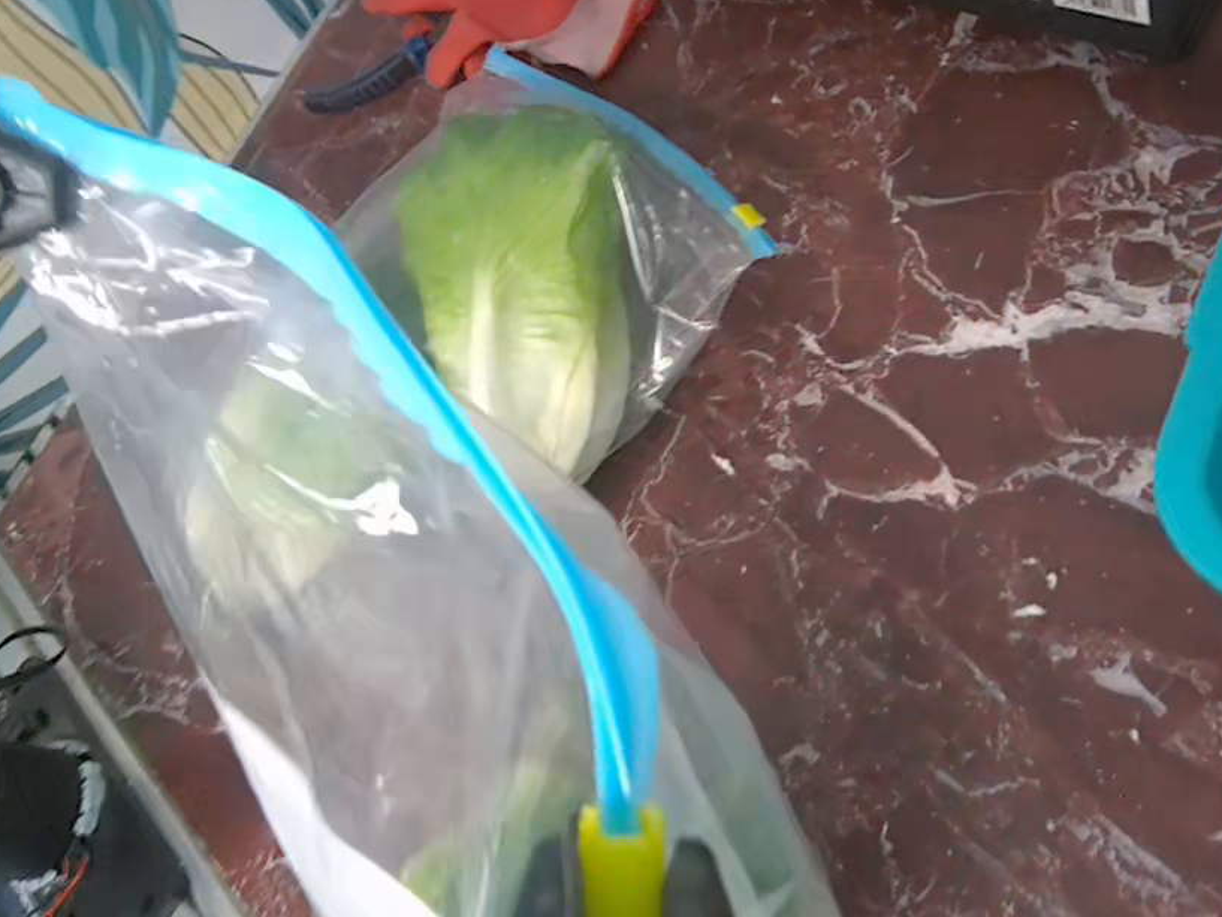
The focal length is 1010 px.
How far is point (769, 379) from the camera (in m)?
0.48
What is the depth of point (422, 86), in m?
0.69
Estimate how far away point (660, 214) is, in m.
0.47
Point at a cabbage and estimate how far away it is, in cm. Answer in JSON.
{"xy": [504, 208], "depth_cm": 47.4}
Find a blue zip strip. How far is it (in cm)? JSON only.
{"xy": [534, 78], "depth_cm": 56.2}
